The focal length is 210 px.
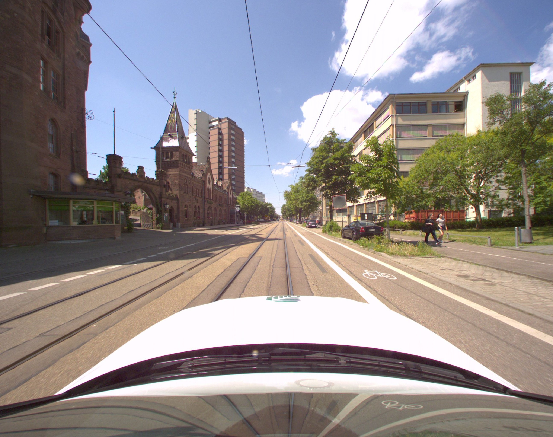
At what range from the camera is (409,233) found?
54.2ft

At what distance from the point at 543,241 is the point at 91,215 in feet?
94.3

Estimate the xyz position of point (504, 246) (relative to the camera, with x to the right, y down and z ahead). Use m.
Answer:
(9.94, 1.28, 9.20)

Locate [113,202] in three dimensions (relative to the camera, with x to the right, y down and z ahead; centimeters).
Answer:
(-1218, -107, 1514)

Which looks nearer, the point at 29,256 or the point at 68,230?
the point at 29,256

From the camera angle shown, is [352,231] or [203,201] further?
[203,201]

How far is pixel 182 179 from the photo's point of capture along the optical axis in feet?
101

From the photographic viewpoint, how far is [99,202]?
14.4 metres

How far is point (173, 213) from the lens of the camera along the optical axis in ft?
96.1

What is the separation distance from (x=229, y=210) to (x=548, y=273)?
5540 centimetres

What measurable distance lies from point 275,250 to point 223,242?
5480mm

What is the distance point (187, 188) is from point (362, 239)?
28904 mm

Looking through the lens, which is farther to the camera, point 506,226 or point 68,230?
point 506,226

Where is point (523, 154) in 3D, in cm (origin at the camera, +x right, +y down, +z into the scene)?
(1260, -321, 1071)

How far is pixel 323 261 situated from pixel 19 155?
1755cm

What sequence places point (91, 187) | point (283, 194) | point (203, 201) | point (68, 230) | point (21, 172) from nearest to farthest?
point (21, 172) < point (68, 230) < point (91, 187) < point (203, 201) < point (283, 194)

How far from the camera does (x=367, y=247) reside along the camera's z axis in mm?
10382

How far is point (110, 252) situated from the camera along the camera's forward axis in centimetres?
1047

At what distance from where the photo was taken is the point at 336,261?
296 inches

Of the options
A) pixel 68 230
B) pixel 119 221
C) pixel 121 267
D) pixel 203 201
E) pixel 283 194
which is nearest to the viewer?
pixel 121 267

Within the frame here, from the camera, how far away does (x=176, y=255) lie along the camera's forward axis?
9212mm

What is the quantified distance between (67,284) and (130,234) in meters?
16.4

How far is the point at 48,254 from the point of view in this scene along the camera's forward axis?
9.55 m
